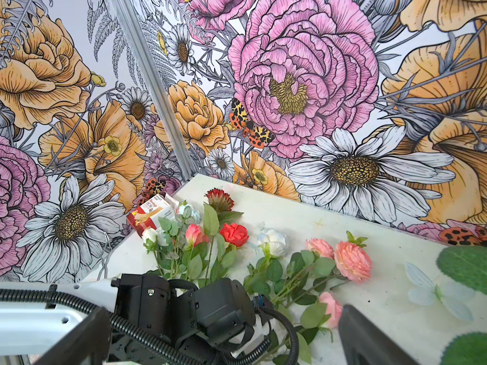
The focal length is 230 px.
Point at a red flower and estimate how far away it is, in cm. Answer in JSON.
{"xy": [234, 232], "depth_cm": 60.3}
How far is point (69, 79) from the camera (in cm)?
60.5
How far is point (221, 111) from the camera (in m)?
0.703
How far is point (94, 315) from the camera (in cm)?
8.6
